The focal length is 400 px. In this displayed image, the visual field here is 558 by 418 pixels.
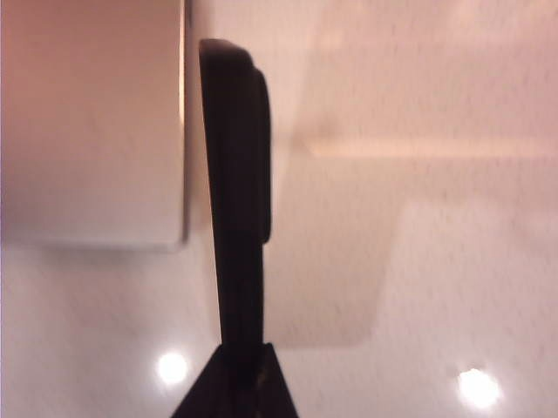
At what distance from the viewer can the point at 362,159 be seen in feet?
0.698

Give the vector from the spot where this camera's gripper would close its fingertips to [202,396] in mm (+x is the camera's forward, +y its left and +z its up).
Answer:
(-16, 7, -1)

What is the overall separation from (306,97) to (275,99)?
0.017 meters

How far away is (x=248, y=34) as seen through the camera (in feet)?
0.716

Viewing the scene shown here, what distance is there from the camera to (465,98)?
0.205 metres

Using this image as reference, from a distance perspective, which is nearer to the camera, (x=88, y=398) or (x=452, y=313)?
(x=452, y=313)

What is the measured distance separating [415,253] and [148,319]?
15.4cm

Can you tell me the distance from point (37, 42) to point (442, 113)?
0.217 metres

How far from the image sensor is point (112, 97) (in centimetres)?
20.6

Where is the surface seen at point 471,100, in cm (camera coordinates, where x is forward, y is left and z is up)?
(20.5, -9.6, 5.5)

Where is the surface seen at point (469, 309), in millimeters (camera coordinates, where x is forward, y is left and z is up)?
(209, -97, -53)

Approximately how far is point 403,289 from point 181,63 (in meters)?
0.165

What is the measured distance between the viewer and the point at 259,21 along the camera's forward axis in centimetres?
21.7

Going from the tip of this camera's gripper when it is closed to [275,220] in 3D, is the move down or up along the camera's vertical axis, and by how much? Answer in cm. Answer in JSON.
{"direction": "up", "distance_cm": 3.0}

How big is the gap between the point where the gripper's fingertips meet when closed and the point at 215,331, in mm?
137

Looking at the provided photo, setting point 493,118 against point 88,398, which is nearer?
point 493,118

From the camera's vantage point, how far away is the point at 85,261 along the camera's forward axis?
0.233m

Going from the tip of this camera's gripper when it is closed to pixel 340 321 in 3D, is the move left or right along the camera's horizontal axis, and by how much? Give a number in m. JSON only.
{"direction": "right", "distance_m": 0.040}

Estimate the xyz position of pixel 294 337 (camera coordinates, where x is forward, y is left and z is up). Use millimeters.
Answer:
(220, -6, -72)

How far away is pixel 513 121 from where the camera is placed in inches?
7.99

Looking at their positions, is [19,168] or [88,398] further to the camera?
[88,398]

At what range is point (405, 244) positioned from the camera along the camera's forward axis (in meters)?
0.211

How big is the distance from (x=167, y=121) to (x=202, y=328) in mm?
116

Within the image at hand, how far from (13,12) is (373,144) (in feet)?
0.681

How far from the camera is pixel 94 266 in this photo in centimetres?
23.2
